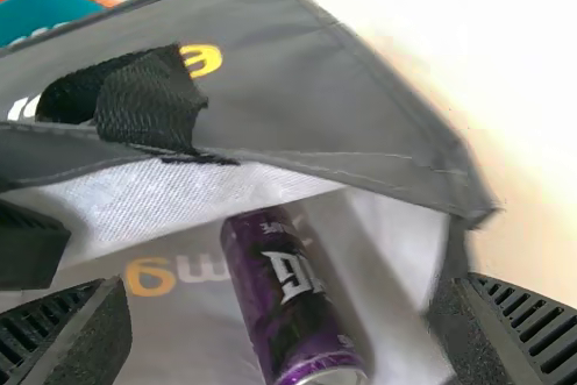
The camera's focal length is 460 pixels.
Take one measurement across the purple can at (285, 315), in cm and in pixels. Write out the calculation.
Physical size ≈ 5.7 cm
Edges: (246, 329), (329, 301)
Apparent size = √((329 - 246)² + (329 - 301)²) = 88 px
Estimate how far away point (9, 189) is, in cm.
15.1
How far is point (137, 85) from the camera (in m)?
0.12
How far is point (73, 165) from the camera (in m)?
0.15
